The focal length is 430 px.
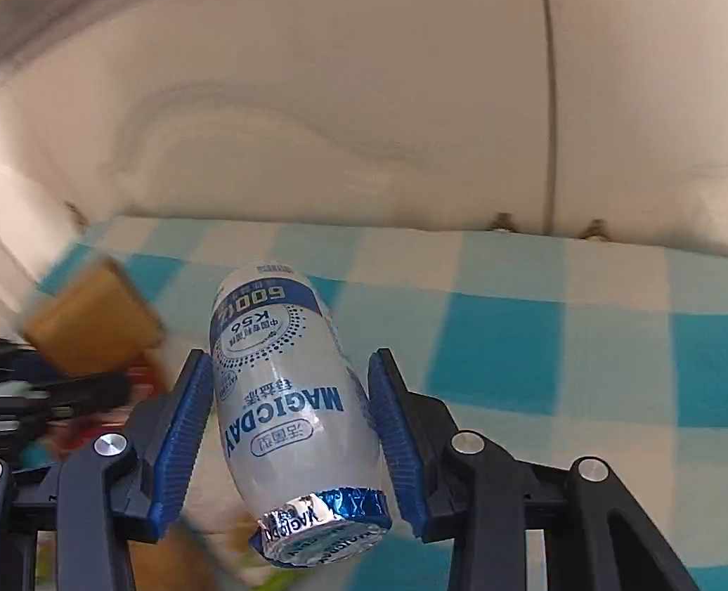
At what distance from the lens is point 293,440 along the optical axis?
0.09 m

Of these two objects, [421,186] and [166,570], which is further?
[421,186]

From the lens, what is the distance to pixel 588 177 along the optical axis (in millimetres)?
189

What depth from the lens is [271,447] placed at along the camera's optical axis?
0.300ft

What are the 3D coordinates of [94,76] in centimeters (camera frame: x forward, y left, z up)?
(22.6, 18.1, 14.9)

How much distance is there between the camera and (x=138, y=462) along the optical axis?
0.235 ft

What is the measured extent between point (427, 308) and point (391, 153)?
8.2 cm

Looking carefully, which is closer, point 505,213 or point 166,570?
point 166,570

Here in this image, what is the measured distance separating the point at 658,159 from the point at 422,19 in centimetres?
12.8

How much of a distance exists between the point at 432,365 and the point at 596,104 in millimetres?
136

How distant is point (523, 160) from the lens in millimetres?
195

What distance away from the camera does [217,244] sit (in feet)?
0.87

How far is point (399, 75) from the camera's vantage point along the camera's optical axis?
180mm

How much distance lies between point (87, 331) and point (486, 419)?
18.4 centimetres

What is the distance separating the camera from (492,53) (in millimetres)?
158

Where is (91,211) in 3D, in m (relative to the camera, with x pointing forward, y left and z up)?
(0.365, 0.270, 0.081)

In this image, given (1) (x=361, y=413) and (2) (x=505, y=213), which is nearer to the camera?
(1) (x=361, y=413)

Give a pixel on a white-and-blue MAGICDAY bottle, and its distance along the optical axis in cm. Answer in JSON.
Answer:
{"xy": [293, 412], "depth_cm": 9.4}
